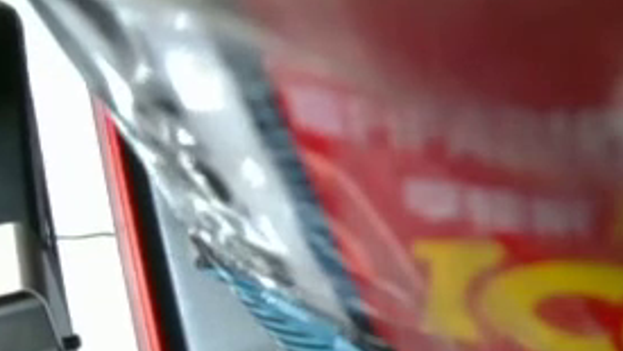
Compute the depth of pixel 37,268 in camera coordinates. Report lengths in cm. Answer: 48.8 cm
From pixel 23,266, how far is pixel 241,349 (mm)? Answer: 260 mm
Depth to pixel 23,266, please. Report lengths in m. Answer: 0.484 m
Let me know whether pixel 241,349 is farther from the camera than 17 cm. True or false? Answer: true
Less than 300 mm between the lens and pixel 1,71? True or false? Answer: false
